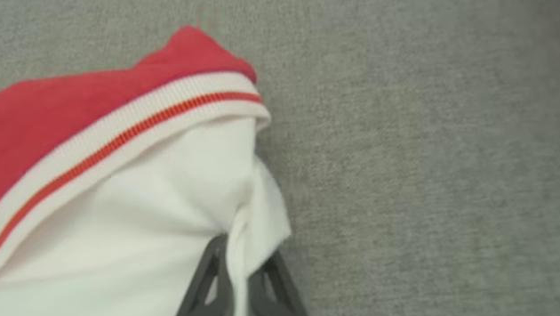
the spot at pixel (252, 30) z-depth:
6.6 inches
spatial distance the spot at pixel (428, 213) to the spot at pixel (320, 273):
1.3 inches
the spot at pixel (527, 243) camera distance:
4.4 inches
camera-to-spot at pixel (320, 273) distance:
4.4 inches
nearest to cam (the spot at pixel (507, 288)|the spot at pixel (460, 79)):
The spot at pixel (507, 288)
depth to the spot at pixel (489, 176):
4.9 inches
